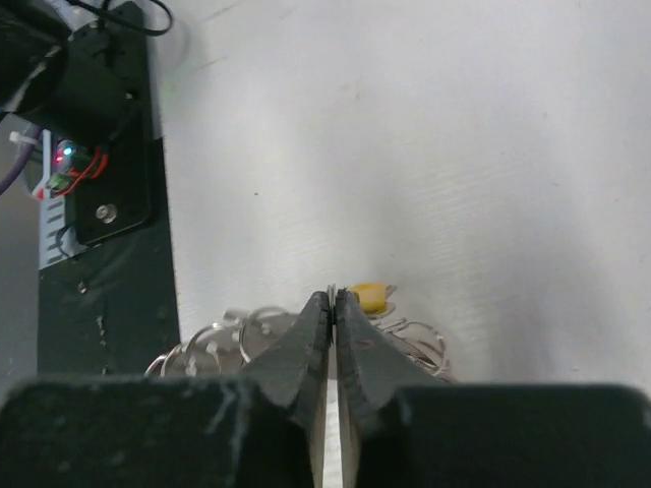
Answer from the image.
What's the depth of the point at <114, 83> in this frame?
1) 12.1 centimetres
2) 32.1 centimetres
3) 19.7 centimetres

2

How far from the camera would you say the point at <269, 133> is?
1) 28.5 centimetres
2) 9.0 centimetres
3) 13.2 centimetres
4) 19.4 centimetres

1

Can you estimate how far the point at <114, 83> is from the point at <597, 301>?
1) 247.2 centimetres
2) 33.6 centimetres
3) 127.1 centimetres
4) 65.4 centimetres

2

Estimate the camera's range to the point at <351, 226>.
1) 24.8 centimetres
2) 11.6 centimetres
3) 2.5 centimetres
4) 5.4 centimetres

1

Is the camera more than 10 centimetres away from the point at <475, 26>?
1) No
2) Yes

2

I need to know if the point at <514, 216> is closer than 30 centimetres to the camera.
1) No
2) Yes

2

